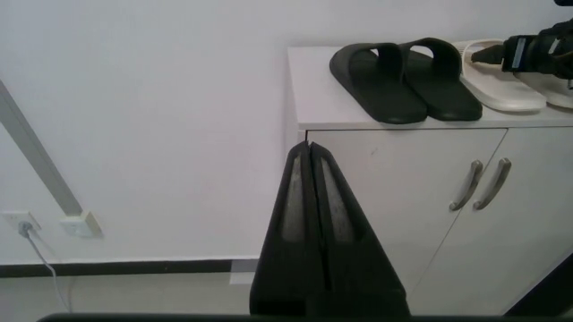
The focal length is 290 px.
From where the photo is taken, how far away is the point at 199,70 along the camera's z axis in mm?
505

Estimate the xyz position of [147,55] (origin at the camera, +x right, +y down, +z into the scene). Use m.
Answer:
(-0.230, -0.179, 0.485)

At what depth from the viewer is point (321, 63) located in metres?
0.42

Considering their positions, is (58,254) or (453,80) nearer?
(453,80)

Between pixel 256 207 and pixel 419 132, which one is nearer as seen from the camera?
pixel 419 132

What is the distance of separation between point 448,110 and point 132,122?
0.53 m

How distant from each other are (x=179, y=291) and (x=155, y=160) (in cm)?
42.0

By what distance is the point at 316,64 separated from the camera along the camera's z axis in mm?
413

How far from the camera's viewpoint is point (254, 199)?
690mm

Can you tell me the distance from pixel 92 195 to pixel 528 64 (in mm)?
802

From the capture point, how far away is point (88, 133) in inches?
22.17

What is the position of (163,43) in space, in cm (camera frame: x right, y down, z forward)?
(-19.9, -19.6, 47.6)

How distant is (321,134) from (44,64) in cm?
49.6

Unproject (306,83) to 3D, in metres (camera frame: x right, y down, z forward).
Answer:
(0.026, -0.097, 0.357)

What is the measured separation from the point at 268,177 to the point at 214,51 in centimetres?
28.3

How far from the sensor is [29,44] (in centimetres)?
46.5

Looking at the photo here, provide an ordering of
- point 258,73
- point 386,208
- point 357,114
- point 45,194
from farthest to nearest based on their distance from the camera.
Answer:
1. point 45,194
2. point 258,73
3. point 386,208
4. point 357,114

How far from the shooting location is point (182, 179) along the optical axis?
0.64 meters

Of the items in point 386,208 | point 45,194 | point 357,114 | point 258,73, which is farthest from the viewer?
point 45,194

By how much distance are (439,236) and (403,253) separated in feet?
0.19

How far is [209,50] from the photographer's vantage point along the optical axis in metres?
0.49

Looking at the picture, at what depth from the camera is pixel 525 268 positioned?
0.50m
